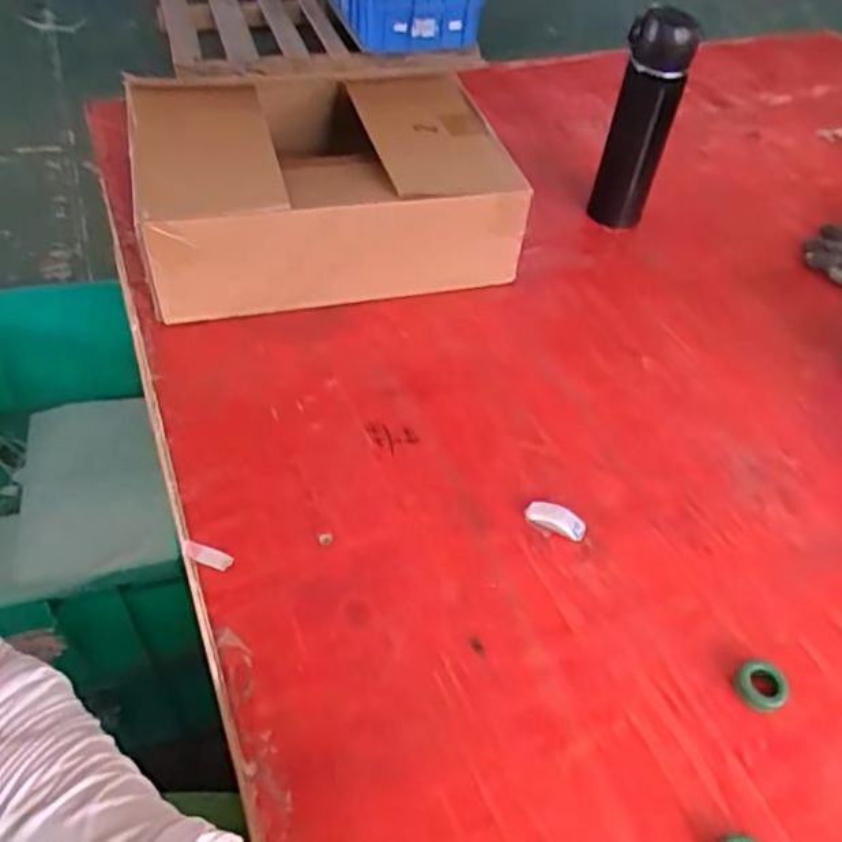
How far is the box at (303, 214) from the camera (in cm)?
75.9
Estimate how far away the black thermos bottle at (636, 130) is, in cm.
79.5
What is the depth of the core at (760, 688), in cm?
49.9
